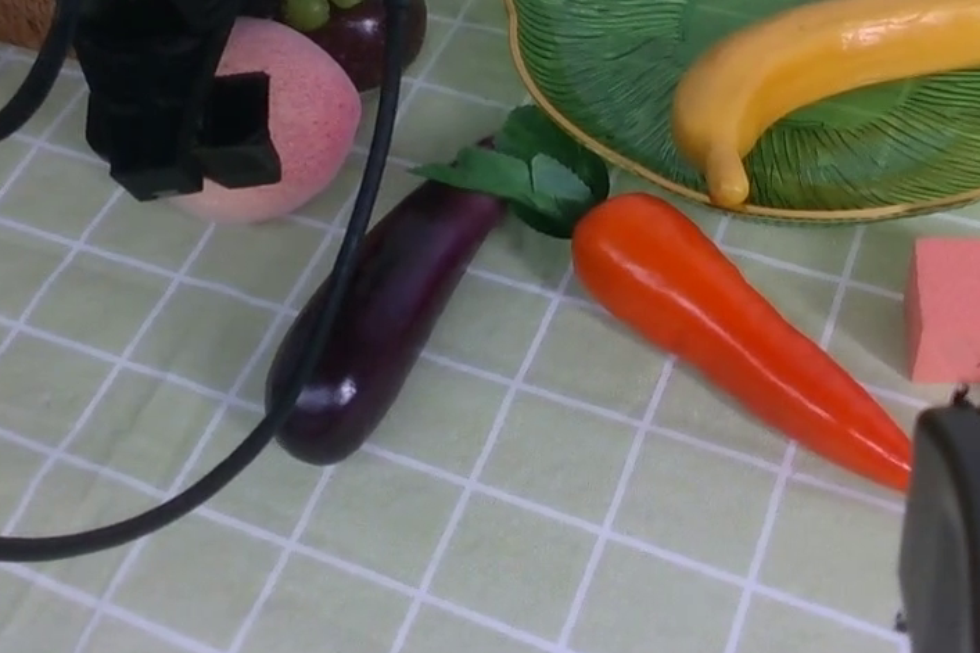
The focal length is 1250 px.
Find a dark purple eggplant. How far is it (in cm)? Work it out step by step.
Location: (420, 246)
Edge pixels: (296, 458), (458, 188)
Size in the image = √((458 - 296)² + (458 - 188)²) = 315 px
Real size ≈ 11.2 cm
Distance = focal length · real size / size in the image = 1250 · 11.2 / 315 = 44.4 cm
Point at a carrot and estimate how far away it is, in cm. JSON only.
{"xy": [660, 277], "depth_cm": 42.7}
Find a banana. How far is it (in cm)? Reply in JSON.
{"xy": [969, 21], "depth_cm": 46.4}
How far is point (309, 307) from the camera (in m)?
0.43
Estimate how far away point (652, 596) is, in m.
0.39
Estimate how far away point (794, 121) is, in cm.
50.0
